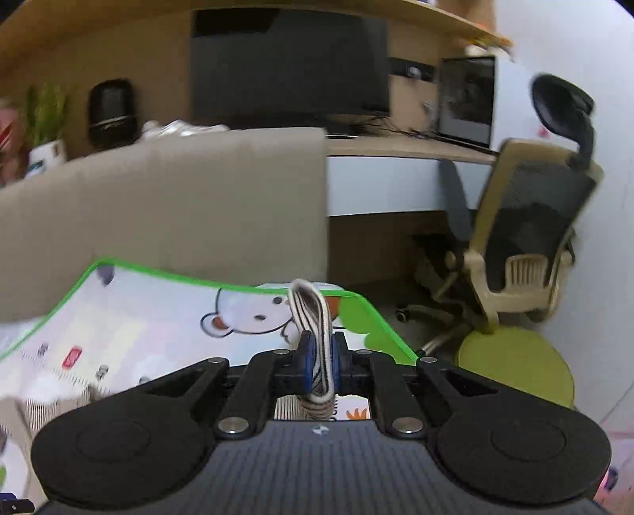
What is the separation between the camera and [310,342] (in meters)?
0.112

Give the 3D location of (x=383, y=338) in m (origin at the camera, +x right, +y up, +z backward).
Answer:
(0.109, -0.116, -0.481)

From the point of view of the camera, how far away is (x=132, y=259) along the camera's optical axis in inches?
21.31

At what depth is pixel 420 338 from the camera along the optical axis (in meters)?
1.096

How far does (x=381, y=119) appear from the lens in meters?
1.141

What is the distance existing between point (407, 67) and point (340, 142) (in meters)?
0.727

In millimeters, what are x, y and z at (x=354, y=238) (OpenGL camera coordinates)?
(160, 141, -1316)

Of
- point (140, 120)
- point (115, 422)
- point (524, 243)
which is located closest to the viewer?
point (115, 422)

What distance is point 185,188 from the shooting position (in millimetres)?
523

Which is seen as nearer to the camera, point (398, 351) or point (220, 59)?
point (398, 351)

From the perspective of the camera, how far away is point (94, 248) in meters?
0.503

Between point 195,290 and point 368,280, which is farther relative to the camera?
point 368,280

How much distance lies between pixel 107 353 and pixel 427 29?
1.676 meters

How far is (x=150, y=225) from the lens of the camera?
52.8cm

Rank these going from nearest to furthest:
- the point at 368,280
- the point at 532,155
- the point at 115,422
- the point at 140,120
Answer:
the point at 115,422 → the point at 532,155 → the point at 140,120 → the point at 368,280

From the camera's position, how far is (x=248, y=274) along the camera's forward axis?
0.631 m

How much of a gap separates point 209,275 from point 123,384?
0.980 ft

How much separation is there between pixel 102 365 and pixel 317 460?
1.765 ft

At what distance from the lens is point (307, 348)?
0.346 feet

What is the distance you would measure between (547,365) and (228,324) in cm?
82.3

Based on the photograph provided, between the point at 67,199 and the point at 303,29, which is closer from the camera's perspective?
the point at 67,199

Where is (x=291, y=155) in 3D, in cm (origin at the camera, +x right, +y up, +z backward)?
(-5.4, 22.7, -56.0)

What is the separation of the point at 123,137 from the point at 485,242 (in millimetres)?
1205
